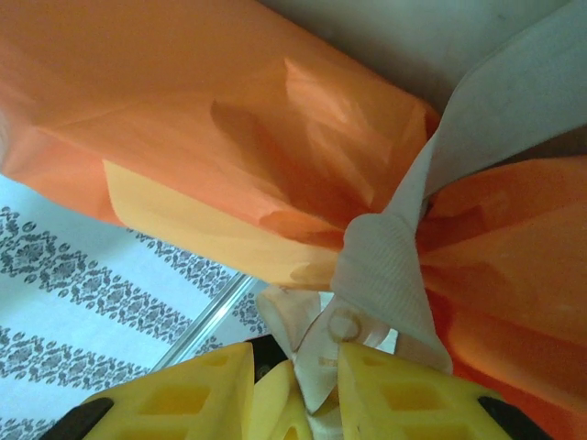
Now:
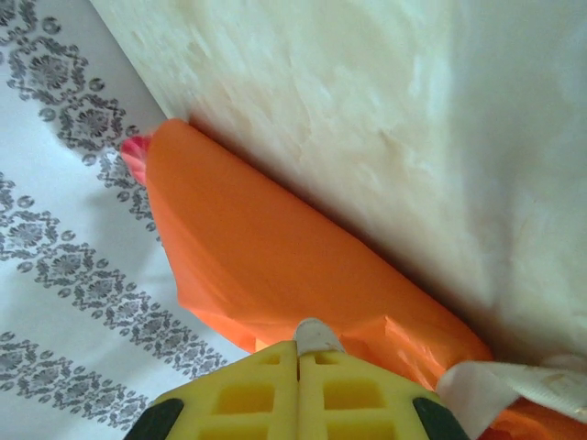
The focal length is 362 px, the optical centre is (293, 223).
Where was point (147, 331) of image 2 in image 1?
[24, 258]
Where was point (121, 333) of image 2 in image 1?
out of view
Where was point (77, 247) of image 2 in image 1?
out of view
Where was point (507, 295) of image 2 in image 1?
out of view
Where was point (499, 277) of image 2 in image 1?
out of view
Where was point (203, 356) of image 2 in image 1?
[108, 285]
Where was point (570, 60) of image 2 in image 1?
out of view
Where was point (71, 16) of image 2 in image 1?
out of view
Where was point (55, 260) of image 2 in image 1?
out of view
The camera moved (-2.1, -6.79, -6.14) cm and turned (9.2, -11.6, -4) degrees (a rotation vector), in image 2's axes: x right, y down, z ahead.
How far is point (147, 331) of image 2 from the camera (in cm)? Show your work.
Same point in image 1: (24, 258)
Lens distortion: small
Without the rotation = (24, 258) rotated by (-9.2, 11.6, 4) degrees = (116, 296)
Parallax in y = 296 - 331 = -35 px
Pixels from centre = 296 - 223 = 73 px
Depth = (focal length · move down - pixels from centre · move ahead) / parallax = (362 · (-6.79) - 73 · (-6.14)) / (-35) = (-2457.98 - (-448.22)) / (-35) = -2009.76 / (-35) = 57.4 cm
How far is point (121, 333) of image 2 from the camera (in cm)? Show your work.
Same point in image 1: out of view, so can't triangulate
Depth by eye ≈ 53.5 cm
